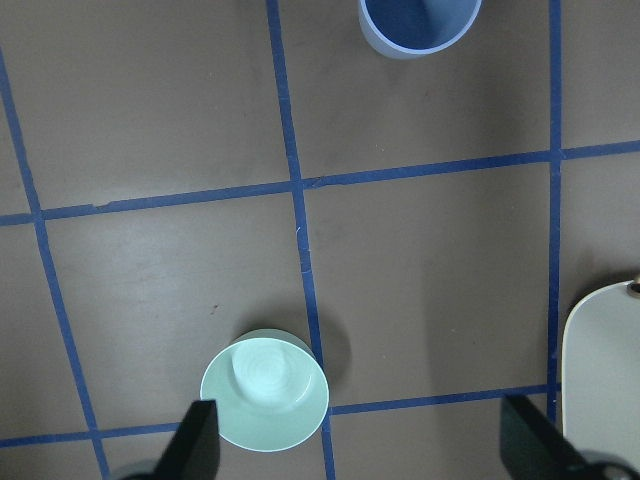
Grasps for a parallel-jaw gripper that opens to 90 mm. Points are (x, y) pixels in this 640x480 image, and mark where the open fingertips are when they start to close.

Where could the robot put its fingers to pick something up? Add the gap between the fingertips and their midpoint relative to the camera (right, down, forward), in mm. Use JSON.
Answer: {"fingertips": [[305, 384], [338, 390]], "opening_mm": 33, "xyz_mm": [0, 146, 462]}

